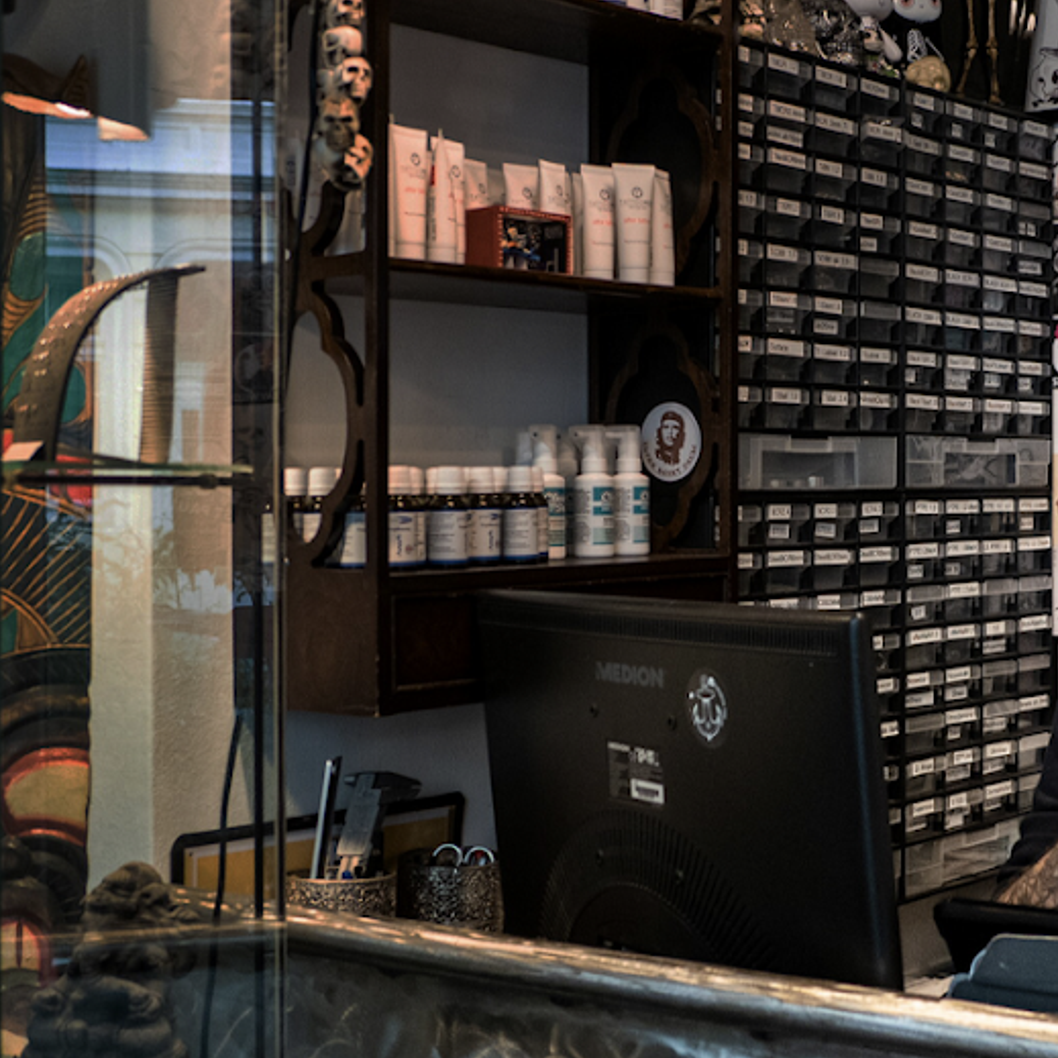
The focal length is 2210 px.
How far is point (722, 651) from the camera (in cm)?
173.1
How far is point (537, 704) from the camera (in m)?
1.901
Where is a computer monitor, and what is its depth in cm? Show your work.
Position in the image: (692, 781)
Edges: (478, 641), (895, 916)
Span in pixels = sqrt((895 - 478)^2 + (916 - 641)^2) = 500 px
True span ≈ 39.8 cm
Distance from the camera = focal length * true span / span in pixels = 2210 * 39.8 / 500 = 175.9 cm
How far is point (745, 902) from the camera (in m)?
1.723
